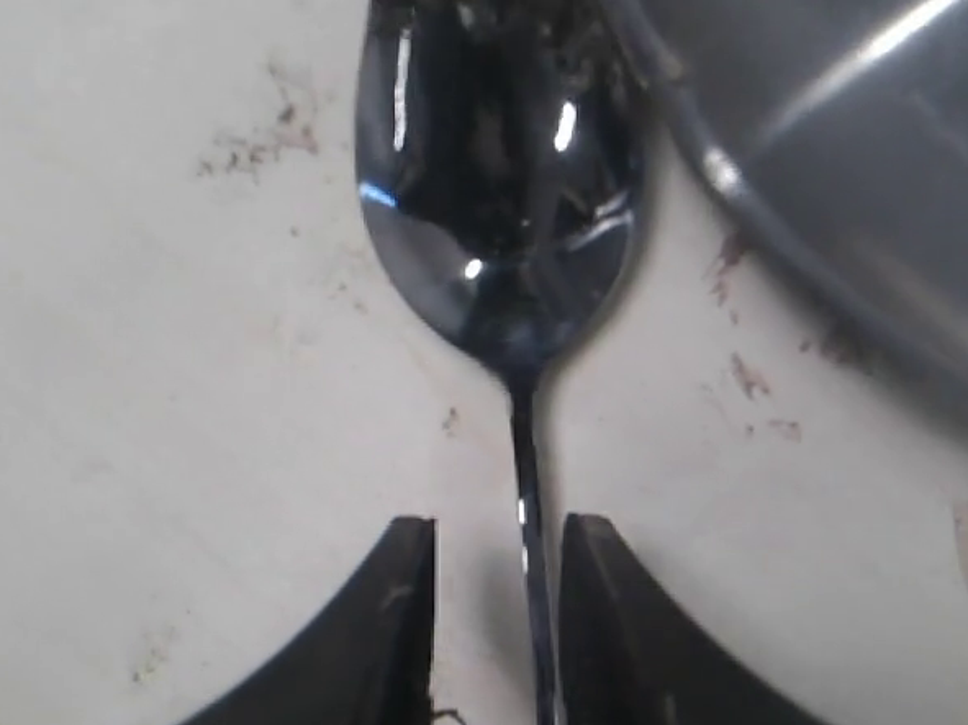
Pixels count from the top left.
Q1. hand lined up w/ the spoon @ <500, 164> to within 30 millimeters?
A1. no

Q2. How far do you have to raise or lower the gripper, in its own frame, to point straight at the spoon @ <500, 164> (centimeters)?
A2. up by 5.9

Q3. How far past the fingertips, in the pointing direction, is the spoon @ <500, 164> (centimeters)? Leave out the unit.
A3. 0.7

